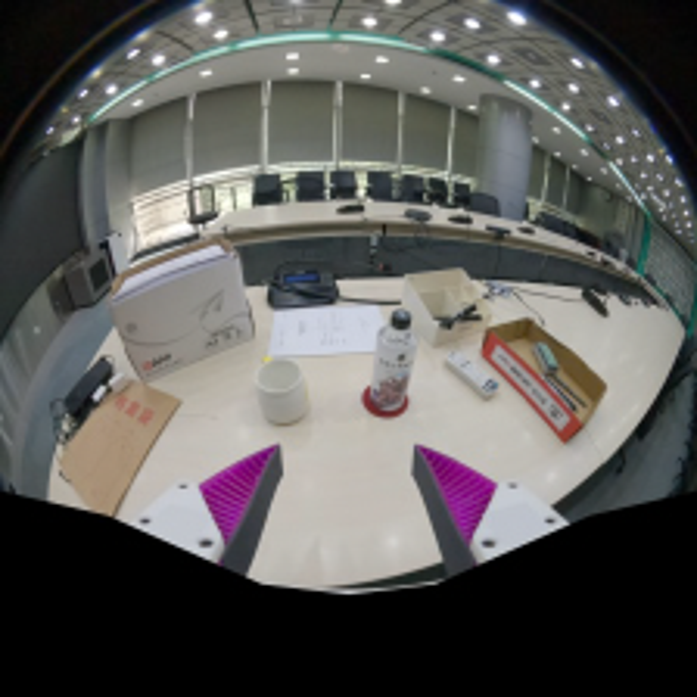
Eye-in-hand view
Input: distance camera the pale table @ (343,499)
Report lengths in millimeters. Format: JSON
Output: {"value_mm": 359}
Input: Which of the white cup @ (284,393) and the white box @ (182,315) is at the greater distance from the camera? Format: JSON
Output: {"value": "white box"}
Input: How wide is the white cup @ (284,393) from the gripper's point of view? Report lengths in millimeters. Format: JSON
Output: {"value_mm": 76}
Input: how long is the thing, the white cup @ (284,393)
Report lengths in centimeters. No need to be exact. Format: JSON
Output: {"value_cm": 12}
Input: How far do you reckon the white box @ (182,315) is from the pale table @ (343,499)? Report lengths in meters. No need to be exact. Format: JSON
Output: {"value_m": 0.47}
